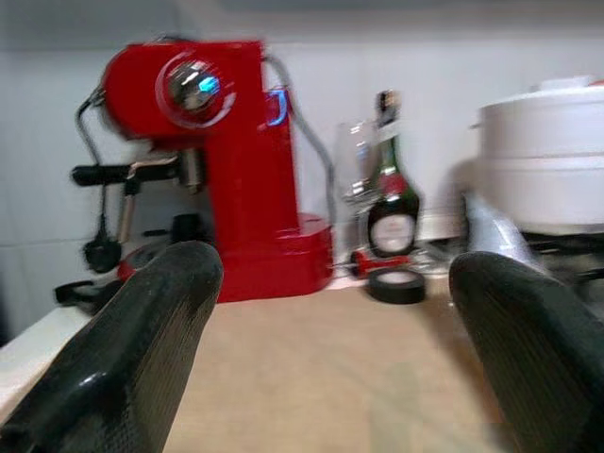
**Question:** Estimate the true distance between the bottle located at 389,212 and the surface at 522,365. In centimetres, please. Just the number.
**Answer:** 47.0

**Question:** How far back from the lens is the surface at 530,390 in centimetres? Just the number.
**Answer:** 6.8

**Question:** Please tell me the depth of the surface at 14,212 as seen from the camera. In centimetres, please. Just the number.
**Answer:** 58.1

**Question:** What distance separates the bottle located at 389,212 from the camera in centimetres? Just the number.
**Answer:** 53.1

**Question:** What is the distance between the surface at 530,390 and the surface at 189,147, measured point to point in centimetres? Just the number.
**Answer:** 41.9

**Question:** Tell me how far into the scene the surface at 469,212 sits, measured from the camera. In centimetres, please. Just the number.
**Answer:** 29.0

